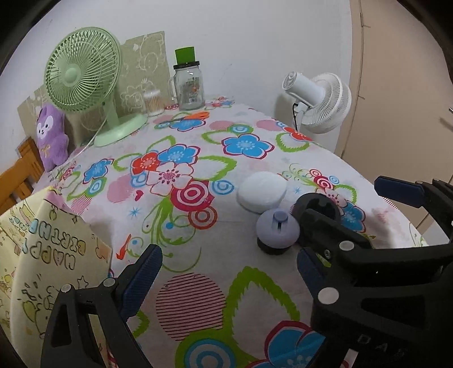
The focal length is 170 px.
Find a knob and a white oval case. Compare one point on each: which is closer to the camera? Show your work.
Knob: pixel (277, 229), depth ~ 14.2 cm
White oval case: pixel (261, 190), depth ~ 17.4 cm
Comparison: 14.2 < 17.4
Answer: knob
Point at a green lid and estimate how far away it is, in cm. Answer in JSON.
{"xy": [185, 55], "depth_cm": 33.1}
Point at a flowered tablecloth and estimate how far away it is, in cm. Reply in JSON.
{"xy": [198, 282], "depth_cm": 13.1}
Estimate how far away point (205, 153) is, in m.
0.265
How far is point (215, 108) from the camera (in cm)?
43.1
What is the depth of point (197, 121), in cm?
36.6
